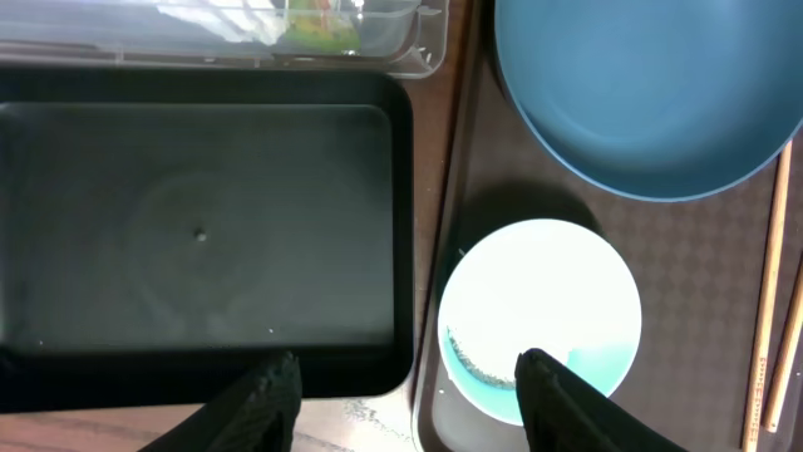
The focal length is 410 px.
[request] Would pulling the brown tray at pixel (690, 244) to the right bring it closer to the centre of the photo?
Options: yes | no
[reply] no
[request] Someone sharing the camera's viewpoint is told to glance toward the black tray at pixel (207, 186). With 12 o'clock straight ahead, should they glance nearer 9 o'clock or 3 o'clock?
Options: 9 o'clock | 3 o'clock
[reply] 9 o'clock
